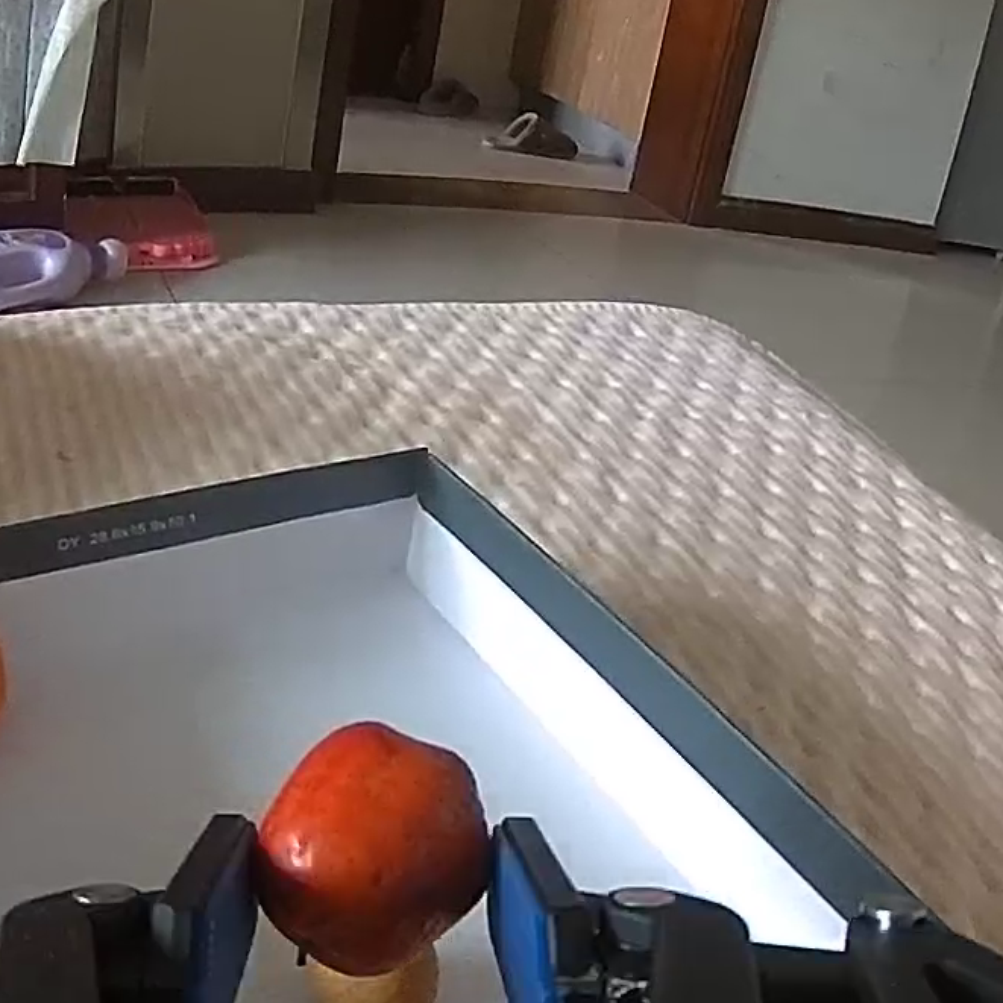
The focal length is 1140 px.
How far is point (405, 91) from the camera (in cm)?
321.4
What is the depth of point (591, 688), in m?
0.273
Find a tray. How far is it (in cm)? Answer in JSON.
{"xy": [188, 638], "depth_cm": 29.5}
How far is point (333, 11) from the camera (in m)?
1.926
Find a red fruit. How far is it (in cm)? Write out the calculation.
Position in the image: (374, 844)
Edges: (300, 946), (450, 751)
Size in the image = √((450 - 300)² + (946 - 751)²) = 246 px
Physical size ≈ 3.1 cm
Depth = focal length · physical size / size in the image = 1140 · 3.1 / 246 = 14.4 cm
